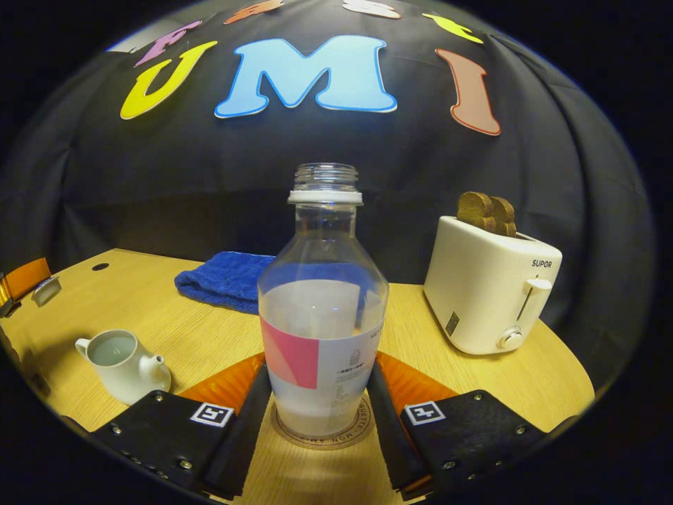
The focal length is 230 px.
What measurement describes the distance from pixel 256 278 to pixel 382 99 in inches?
16.61

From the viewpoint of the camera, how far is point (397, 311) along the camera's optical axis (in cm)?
32.6

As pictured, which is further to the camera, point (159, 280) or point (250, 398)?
point (159, 280)

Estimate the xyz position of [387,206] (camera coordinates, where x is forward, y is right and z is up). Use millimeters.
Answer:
(381, 91, 92)

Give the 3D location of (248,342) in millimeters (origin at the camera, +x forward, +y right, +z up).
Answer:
(218, -97, -115)

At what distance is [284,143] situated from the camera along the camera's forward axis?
1.116 feet

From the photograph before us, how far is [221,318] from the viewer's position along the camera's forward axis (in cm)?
25.6

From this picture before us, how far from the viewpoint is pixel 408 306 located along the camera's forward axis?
344mm

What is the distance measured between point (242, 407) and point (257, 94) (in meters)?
0.493

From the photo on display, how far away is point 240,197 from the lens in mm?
373

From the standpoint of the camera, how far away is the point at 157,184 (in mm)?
359

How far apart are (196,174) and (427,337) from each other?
1.675 feet

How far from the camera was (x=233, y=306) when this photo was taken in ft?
0.900

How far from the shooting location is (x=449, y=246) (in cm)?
29.2

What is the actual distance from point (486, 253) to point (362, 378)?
18.8cm

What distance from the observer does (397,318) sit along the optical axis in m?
0.307

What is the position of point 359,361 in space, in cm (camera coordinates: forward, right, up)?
(8.3, 1.0, -5.2)

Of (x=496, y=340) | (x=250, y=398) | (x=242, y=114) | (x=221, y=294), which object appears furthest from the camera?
(x=242, y=114)

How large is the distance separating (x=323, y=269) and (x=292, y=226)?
32.5 cm

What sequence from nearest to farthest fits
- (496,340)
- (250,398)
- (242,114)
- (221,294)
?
(250,398) → (496,340) → (221,294) → (242,114)

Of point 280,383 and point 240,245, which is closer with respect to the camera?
point 280,383

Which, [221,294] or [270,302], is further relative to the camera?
[221,294]

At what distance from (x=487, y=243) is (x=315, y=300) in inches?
8.05
